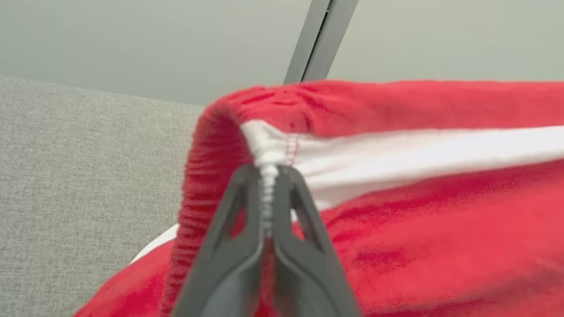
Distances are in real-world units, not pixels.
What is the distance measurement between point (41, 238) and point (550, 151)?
9.18 inches

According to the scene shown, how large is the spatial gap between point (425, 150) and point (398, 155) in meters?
0.01

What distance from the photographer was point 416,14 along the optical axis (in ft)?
2.69

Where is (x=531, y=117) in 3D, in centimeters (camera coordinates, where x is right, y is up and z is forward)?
(8.6, 1.4, 16.6)

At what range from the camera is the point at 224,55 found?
774mm

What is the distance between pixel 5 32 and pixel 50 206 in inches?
21.01

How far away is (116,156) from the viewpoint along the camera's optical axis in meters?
0.32

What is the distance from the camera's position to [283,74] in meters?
0.82

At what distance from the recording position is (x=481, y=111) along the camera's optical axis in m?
0.15

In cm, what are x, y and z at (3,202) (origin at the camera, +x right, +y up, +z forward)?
(-15.4, -2.4, 25.0)

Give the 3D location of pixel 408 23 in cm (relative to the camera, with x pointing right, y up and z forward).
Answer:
(21.9, 23.4, 82.5)

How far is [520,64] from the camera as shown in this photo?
3.085ft

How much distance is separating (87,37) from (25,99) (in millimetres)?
389

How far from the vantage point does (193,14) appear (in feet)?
2.37

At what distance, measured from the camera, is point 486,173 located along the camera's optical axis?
0.15 metres

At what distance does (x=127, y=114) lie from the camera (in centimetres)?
38.1

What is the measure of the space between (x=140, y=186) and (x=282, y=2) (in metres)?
0.53
